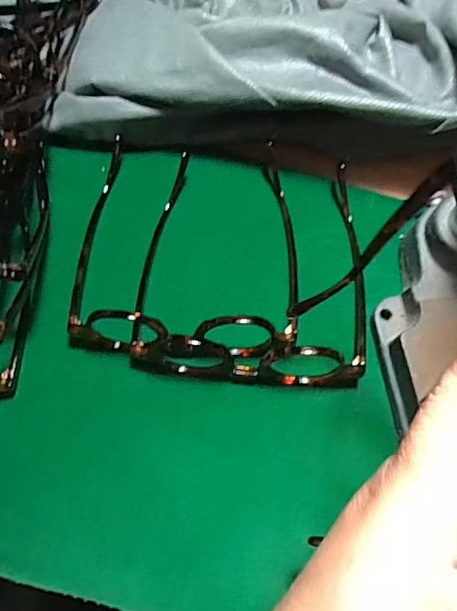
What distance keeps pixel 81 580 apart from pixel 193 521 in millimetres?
64

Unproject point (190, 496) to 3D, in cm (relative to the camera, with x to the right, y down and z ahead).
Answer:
(-2.2, 10.9, 28.2)

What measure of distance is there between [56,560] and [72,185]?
9.51 inches

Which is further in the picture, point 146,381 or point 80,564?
point 146,381

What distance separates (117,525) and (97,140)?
0.259 metres

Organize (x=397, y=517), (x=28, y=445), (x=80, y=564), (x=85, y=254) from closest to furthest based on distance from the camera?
(x=397, y=517), (x=80, y=564), (x=28, y=445), (x=85, y=254)

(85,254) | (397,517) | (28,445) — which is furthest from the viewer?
(85,254)

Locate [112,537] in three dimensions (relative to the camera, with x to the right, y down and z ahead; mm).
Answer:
(-64, 128, 271)

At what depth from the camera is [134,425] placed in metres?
0.298

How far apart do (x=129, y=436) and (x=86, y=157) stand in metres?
0.202

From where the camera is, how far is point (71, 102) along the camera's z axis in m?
0.342

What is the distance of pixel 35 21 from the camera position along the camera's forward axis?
0.380m

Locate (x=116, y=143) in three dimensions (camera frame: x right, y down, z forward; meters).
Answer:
(-0.079, -0.114, 0.345)

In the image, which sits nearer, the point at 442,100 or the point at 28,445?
the point at 28,445

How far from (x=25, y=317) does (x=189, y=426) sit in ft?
0.407

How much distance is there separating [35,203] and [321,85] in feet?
0.686

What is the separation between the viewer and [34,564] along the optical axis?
25.9 cm

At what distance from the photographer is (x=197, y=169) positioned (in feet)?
1.164

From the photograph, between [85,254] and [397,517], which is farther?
[85,254]

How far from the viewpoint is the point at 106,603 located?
253 millimetres

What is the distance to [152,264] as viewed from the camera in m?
0.325

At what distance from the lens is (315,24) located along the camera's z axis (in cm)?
30.9

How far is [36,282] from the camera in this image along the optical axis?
1.063 ft
